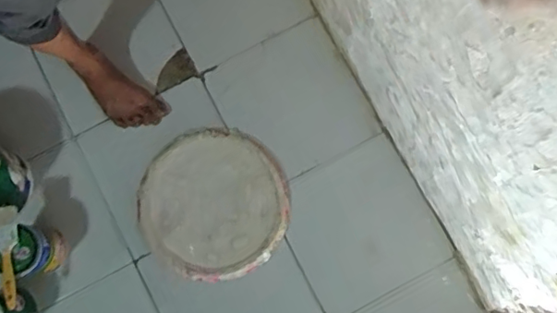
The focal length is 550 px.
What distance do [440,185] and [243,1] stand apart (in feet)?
2.024

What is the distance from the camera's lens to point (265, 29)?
126.3 centimetres

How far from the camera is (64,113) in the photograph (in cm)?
119.7

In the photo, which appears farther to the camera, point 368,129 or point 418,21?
point 368,129

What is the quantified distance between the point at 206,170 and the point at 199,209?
82mm

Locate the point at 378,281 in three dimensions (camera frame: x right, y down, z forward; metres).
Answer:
(0.208, 0.259, 1.141)

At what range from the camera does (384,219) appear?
117.2 cm

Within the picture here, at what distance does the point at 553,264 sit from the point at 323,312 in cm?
51.8

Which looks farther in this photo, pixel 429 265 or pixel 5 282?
pixel 429 265

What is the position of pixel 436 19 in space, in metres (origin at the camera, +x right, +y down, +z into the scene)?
(0.192, -0.166, 0.672)

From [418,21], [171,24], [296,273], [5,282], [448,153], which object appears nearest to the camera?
[418,21]

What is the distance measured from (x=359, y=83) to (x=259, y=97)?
222mm

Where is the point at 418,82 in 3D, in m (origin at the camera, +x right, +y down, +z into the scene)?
(0.213, -0.112, 0.838)

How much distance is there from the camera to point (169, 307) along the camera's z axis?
1126mm

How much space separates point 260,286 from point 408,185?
380mm

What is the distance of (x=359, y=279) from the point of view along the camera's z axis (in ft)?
3.739

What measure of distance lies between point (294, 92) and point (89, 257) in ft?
1.900

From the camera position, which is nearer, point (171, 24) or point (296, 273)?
point (296, 273)

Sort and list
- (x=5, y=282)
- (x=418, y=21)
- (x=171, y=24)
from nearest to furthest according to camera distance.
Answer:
(x=418, y=21)
(x=5, y=282)
(x=171, y=24)

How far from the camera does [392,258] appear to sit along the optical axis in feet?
3.784

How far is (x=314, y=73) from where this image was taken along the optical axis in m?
1.238

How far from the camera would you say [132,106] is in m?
1.195

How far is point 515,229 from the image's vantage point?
0.767 meters
